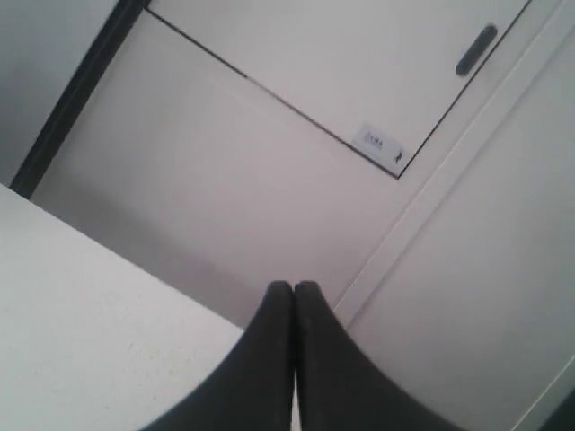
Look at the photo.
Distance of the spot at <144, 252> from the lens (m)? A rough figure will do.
1.32
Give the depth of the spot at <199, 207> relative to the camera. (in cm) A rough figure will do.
129
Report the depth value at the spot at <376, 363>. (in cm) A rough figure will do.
131
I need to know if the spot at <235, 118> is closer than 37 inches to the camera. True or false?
false
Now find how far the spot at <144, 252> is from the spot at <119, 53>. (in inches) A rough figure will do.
22
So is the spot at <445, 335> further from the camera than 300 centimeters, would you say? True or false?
false
